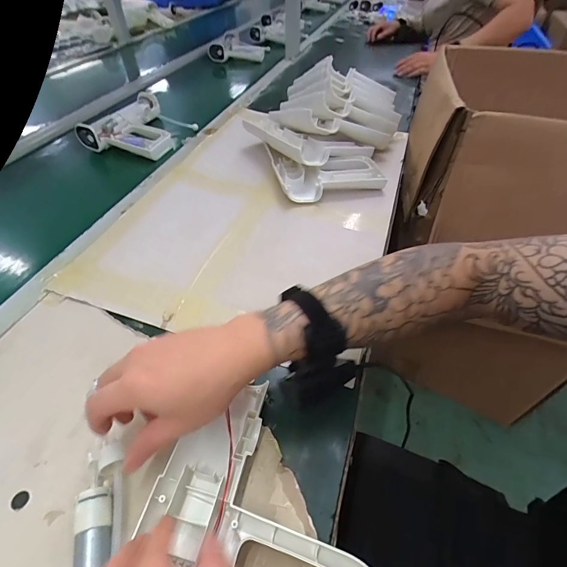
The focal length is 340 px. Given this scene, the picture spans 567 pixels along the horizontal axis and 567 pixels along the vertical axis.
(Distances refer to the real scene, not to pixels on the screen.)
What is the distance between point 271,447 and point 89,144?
0.740 metres

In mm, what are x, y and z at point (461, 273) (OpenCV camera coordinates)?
(153, -8, 289)

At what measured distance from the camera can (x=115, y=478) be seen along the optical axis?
287mm

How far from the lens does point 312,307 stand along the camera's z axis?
275mm

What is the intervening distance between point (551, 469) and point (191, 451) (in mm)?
1053

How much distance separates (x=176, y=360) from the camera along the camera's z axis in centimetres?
24.6

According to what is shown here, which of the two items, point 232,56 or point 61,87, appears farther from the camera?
point 61,87

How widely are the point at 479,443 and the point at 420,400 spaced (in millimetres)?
214

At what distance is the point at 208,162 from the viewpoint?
68.0 cm

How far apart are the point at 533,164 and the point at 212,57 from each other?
1219 mm

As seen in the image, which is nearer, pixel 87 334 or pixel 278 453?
pixel 278 453

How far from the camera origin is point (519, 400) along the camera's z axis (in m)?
1.016

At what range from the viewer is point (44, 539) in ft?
0.883

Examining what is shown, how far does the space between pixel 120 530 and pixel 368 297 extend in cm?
27.0

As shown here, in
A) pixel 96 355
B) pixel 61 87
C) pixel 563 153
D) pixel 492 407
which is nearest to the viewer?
pixel 96 355

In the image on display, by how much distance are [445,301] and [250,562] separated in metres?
0.259

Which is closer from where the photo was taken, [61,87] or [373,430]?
[373,430]

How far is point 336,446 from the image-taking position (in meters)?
0.314

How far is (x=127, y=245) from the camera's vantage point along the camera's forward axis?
0.537m

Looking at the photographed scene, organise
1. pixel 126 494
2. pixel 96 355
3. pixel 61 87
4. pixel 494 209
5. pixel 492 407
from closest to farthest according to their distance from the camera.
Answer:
1. pixel 126 494
2. pixel 96 355
3. pixel 494 209
4. pixel 492 407
5. pixel 61 87

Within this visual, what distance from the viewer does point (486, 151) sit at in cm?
48.3

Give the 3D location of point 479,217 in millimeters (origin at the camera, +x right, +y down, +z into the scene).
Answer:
(339, -115, 584)

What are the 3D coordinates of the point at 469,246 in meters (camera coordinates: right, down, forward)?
(0.165, -0.033, 0.300)
